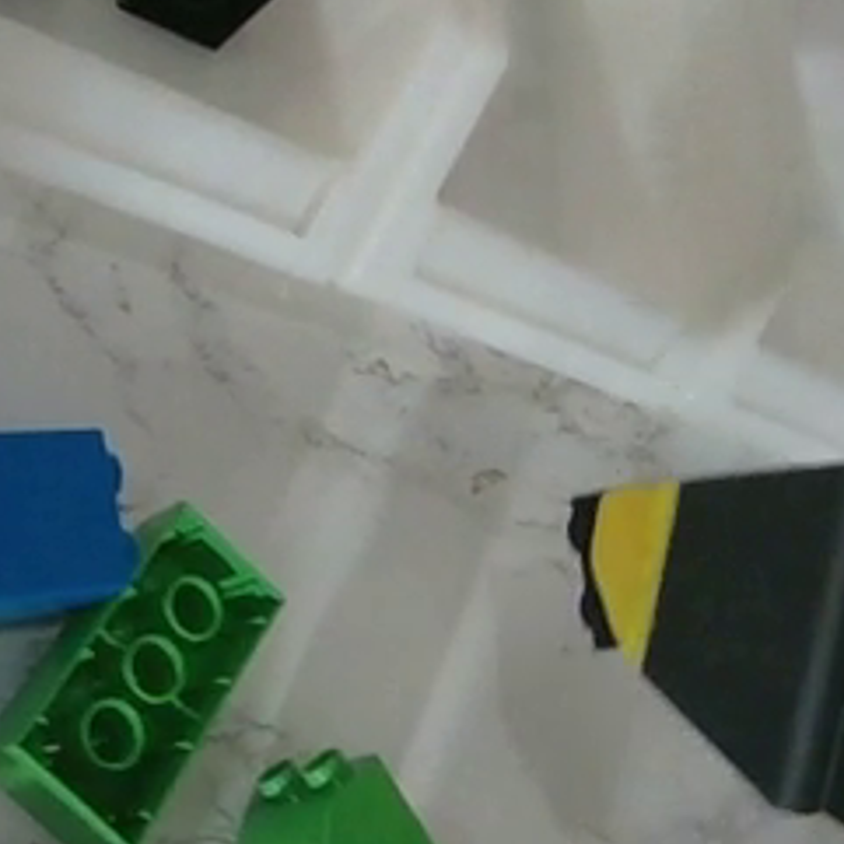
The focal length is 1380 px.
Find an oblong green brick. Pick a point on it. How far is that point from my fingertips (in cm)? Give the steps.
Where the fingertips would meet: at (296, 723), depth ≈ 9.5 cm
Oblong green brick: at (131, 681), depth ≈ 26.4 cm
Ahead = object depth − fingertip depth = 26.4 − 9.5 = 16.9 cm
Right of the fingertips ≈ -3.0 cm
Down from the fingertips ≈ 4.5 cm
Straight-line distance = √(ahead² + right² + down²) = √(16.9² + (-3.0)² + 4.5²) = 17.7 cm
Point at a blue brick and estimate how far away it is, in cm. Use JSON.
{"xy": [1, 530], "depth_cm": 24.8}
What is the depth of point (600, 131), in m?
0.436
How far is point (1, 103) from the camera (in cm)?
28.0
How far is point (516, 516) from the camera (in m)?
0.377
